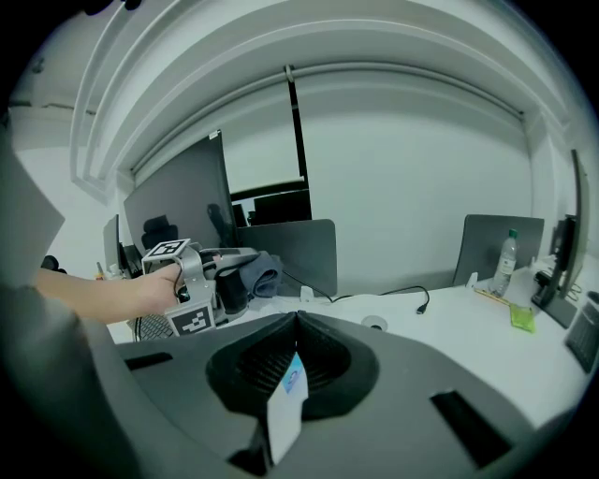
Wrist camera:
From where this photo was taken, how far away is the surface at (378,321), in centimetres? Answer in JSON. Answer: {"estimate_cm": 30.9}
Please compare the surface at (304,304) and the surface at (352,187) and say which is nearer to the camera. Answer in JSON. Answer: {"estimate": "surface at (304,304)"}
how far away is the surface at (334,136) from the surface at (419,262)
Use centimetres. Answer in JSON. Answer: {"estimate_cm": 71.8}
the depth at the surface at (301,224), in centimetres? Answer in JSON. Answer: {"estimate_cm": 36.8}
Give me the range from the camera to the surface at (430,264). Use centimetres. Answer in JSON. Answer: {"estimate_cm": 55.9}
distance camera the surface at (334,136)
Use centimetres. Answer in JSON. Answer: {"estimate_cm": 52.7}
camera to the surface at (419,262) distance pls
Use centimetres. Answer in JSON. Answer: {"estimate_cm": 57.3}
